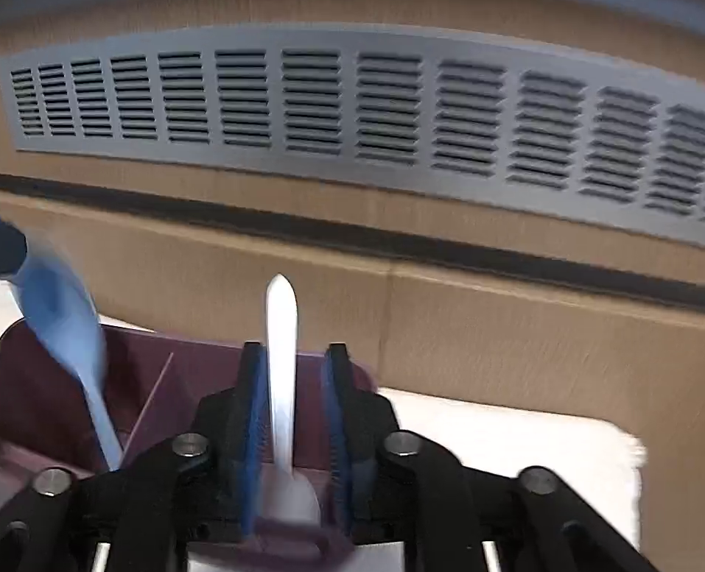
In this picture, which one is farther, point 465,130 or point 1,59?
point 1,59

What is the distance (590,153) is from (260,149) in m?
0.166

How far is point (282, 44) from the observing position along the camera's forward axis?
189mm

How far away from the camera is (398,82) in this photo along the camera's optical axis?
7.42 inches

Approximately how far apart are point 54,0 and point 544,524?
329 mm

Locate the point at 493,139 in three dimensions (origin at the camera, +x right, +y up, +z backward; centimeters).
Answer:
(6.6, 6.5, -19.4)

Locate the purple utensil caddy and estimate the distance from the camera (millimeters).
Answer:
(31, 402), 189 millimeters

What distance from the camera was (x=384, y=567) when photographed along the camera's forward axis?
20.8 cm

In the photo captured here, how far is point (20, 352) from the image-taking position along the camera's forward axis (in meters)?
0.185

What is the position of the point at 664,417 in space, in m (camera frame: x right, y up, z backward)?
(0.231, -0.101, -0.265)

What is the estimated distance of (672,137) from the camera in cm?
16.6

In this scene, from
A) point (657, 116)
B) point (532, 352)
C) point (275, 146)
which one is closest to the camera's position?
point (657, 116)

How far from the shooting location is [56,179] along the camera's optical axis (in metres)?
0.283

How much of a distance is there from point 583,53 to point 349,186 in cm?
13.3

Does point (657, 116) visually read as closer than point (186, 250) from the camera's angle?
Yes

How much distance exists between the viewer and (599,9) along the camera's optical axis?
5.69 inches

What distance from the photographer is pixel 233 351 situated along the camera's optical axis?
0.638 feet

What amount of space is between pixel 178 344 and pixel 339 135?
12.5 cm
